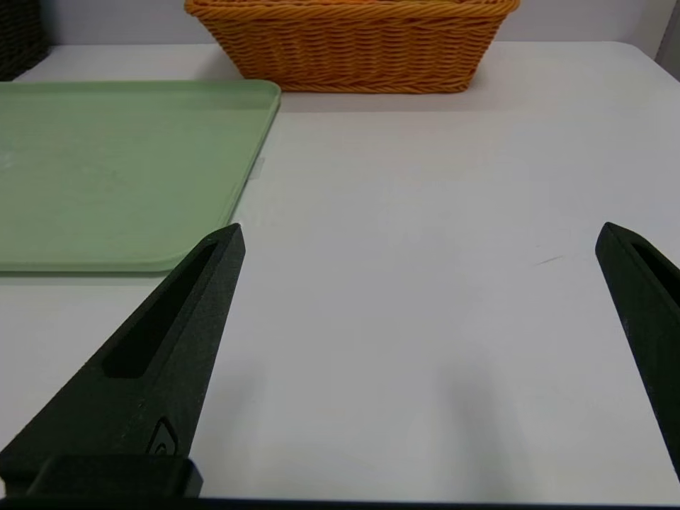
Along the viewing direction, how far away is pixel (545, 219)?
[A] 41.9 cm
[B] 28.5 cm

B

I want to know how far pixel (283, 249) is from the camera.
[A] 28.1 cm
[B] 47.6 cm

A

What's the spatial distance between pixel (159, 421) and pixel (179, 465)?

1.8 cm

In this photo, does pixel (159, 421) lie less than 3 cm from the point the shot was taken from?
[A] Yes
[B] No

B

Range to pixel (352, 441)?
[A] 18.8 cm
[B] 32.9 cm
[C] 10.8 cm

A

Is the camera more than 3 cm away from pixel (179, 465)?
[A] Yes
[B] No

A

